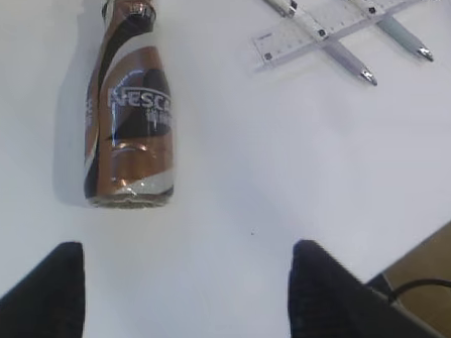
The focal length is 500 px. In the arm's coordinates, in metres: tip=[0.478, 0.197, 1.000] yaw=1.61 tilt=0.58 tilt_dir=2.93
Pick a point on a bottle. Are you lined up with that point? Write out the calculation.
Bottle: pixel (130, 149)
Where the gripper would land: (129, 255)
Error right in the image ≈ -0.005 m
Error up in the image ≈ 0.063 m
Image right, in the arm's axes = (cos(yaw), sin(yaw)) = (cos(1.61), sin(1.61)) = (-0.039, 0.999)
Image up, in the arm's axes = (-sin(yaw), cos(yaw)) = (-0.999, -0.039)
Move = error right * image right + error up * image up = -0.005 * (-0.039, 0.999) + 0.063 * (-0.999, -0.039) = (-0.063, -0.007) m
New position = tip + move = (0.478, 0.197) + (-0.063, -0.007) = (0.415, 0.190) m
Distance to move = sqrt((-0.063)^2 + (-0.007)^2) = 0.063 m
Lined up (within 0.02 m)? 0.063 >= 0.02, so no
